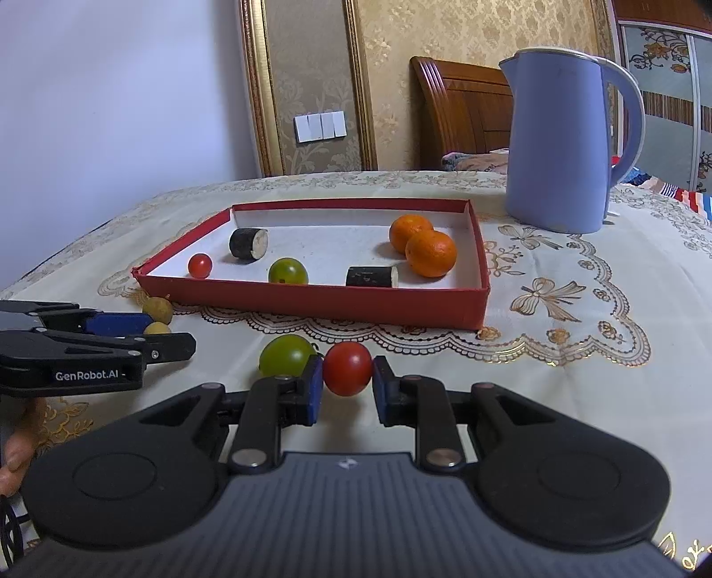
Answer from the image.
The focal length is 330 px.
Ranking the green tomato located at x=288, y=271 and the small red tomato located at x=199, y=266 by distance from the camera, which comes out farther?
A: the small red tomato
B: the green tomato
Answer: A
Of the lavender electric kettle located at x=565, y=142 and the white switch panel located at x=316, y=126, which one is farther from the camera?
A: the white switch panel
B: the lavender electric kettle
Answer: A
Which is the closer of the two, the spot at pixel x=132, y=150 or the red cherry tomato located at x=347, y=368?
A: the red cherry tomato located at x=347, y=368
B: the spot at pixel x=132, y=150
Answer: A
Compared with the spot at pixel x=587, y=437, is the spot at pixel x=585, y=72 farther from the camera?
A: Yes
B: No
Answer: A
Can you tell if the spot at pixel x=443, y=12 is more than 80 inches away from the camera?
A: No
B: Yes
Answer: A
